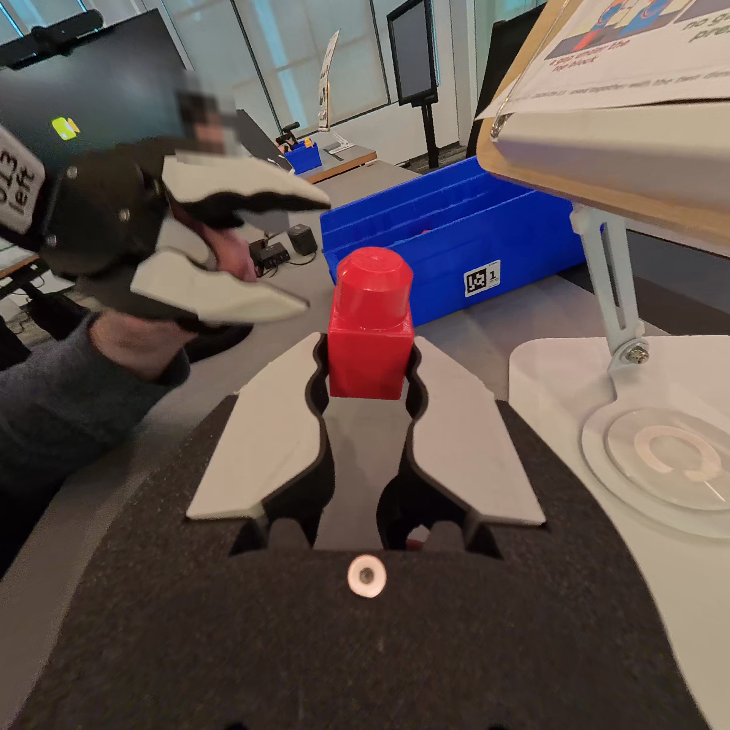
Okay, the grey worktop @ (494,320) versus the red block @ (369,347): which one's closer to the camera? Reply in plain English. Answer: Checking the grey worktop @ (494,320) against the red block @ (369,347), the one with less depth is the red block.
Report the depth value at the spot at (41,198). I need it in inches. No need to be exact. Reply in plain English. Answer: The depth of the spot at (41,198) is 6 in.
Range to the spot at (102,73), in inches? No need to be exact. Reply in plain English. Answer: From where the picture was taken, the spot at (102,73) is about 98 in away.
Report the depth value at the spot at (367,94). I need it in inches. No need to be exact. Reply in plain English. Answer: From where the picture was taken, the spot at (367,94) is about 160 in away.
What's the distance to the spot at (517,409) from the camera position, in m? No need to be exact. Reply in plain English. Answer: Looking through the camera, the spot at (517,409) is about 0.23 m away.
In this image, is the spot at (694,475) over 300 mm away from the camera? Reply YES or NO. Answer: NO
